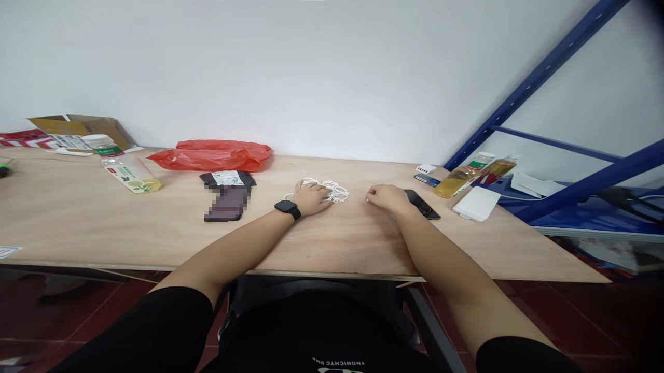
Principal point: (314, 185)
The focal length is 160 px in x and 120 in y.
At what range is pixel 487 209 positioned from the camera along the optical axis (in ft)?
1.601

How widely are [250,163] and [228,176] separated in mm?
99

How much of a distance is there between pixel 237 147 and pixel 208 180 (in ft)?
0.766

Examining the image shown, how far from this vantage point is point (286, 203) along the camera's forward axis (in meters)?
0.379

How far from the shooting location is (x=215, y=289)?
23.2cm

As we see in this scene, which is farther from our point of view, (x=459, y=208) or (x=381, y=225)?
(x=459, y=208)

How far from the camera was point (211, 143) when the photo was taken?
0.661 metres

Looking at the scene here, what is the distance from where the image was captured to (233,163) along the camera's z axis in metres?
0.570

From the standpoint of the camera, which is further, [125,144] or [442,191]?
[125,144]

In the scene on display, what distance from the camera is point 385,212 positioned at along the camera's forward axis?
1.548ft

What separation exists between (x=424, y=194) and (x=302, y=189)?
1.422 ft

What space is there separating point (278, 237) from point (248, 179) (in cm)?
31.7

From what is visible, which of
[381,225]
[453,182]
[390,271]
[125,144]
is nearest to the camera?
[390,271]

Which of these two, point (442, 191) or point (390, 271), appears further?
point (442, 191)

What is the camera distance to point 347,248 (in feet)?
1.172

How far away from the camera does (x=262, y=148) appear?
67.4cm

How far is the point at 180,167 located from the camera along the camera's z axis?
570 mm

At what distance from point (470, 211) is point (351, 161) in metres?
0.455

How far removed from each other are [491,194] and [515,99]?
432 millimetres

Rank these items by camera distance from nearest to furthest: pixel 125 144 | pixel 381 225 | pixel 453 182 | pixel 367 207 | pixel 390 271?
pixel 390 271
pixel 381 225
pixel 367 207
pixel 453 182
pixel 125 144

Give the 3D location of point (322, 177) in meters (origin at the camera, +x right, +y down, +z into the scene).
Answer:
(0.032, -0.039, 0.605)

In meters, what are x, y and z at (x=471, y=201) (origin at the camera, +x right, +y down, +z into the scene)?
(0.506, 0.070, 0.515)

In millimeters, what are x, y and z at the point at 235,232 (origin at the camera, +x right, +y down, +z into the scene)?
(-145, 117, 297)
